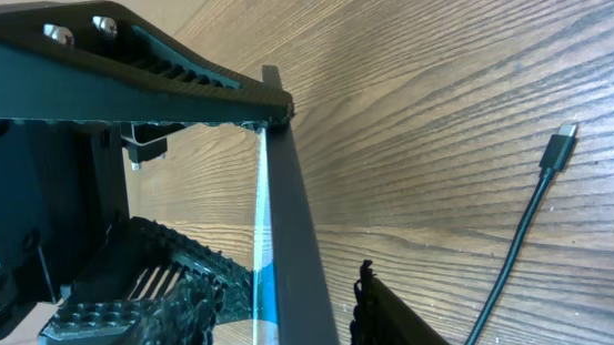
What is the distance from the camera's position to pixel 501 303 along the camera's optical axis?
9.12 inches

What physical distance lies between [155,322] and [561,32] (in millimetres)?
255

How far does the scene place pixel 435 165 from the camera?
26.9cm

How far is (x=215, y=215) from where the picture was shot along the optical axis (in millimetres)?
528

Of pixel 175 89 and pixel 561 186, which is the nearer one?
pixel 175 89

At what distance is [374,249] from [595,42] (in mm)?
199

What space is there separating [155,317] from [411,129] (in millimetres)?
253

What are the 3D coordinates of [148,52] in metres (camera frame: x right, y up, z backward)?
(-0.051, 0.039, -0.113)

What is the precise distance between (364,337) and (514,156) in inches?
7.47

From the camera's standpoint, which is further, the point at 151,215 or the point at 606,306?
the point at 151,215

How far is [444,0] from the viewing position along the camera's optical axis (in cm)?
27.1

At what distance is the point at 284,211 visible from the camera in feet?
0.246

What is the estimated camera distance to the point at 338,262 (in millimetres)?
337

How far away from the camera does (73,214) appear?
5.39 inches

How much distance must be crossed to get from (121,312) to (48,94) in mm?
84

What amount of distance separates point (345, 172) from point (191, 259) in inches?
8.03

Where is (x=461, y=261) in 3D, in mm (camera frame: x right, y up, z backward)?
(105, -60, -252)

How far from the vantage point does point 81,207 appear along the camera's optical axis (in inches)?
5.60

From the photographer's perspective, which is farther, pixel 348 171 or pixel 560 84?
pixel 348 171

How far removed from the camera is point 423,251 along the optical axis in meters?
0.273

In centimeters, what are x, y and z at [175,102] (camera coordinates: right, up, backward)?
(-3.3, 1.7, -8.8)

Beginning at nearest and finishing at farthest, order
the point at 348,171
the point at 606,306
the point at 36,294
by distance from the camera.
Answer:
the point at 36,294 < the point at 606,306 < the point at 348,171

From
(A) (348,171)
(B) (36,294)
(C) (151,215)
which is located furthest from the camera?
(C) (151,215)
